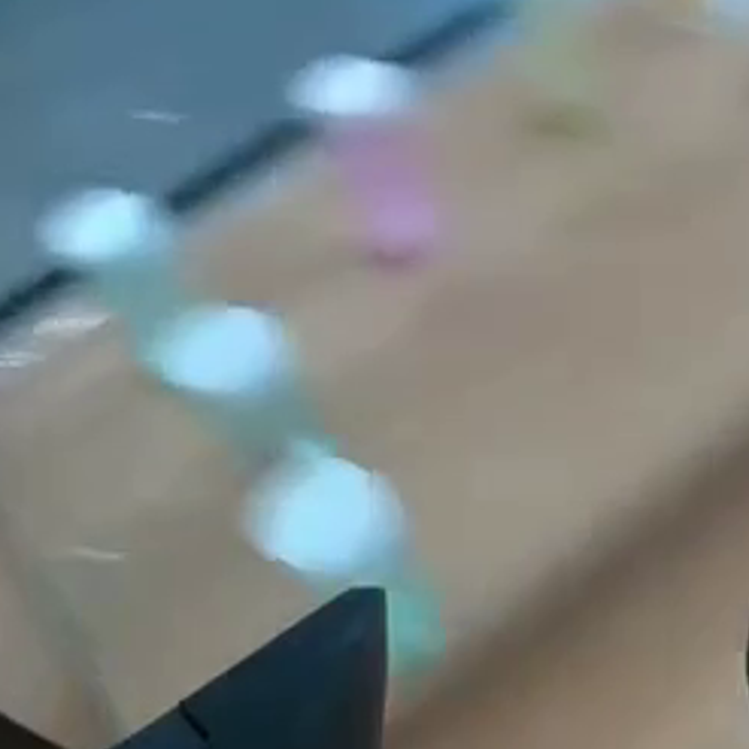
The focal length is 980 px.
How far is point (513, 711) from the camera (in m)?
0.285
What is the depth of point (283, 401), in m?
0.252
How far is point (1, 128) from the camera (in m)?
2.087
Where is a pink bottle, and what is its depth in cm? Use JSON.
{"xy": [353, 92], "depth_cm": 28.6}
